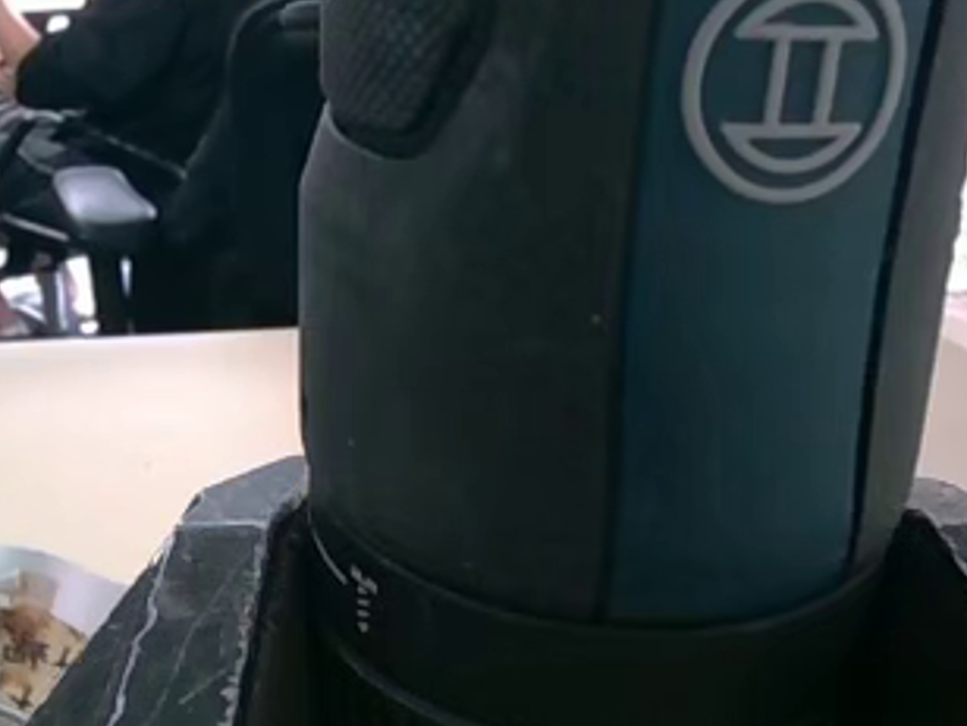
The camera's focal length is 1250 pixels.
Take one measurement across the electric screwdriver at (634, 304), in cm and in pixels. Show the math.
Real size ≈ 3.5 cm
Endpoints: (302, 289), (936, 318)
Apparent size = √((936 − 302)² + (318 − 289)²) = 635 px
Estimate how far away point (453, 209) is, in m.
0.062
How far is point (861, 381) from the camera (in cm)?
6.6
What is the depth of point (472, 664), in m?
0.070
